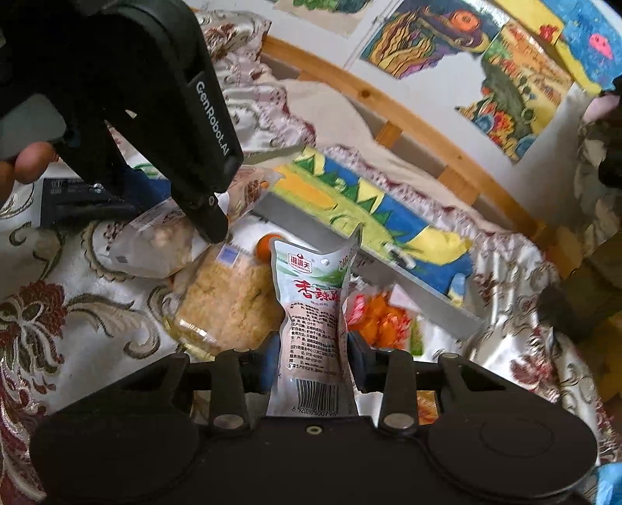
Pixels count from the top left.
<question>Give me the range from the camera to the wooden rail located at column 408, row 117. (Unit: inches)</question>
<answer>24.8 inches.</answer>
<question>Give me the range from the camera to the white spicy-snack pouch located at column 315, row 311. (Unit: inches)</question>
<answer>6.3 inches.</answer>
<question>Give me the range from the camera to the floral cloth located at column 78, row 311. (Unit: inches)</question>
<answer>5.4 inches.</answer>
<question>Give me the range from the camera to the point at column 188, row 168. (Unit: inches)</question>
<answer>4.3 inches.</answer>
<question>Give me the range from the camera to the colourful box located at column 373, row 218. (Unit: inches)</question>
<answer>18.8 inches.</answer>
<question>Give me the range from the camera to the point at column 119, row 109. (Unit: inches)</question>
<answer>3.0 inches.</answer>
